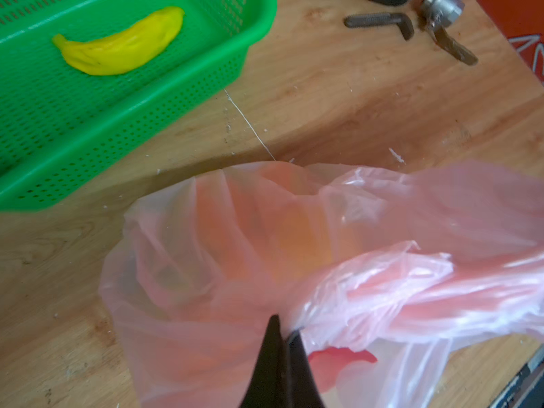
Query: I need to know if the surface at (447,19) is closer than 30 inches to the camera. Return a boolean.
Result: True
Query: I need to know if the surface at (465,22) is closer than 10 inches to the camera. Return a boolean.
Result: False
Query: I need to know if the surface at (242,147) is closer than 6 inches to the camera. Return a boolean.
Result: False
Query: I need to know if the surface at (36,315) is closer than 6.2 inches to the camera. Return a boolean.
Result: False
Query: I need to know if the surface at (149,19) is closer than 30 inches to the camera. Return a boolean.
Result: True
Query: I need to know if the surface at (37,224) is closer than 6.2 inches to the camera. Return a boolean.
Result: False
Query: The surface at (515,375) is how far from the camera?
Result: Estimated at 10.9 inches.
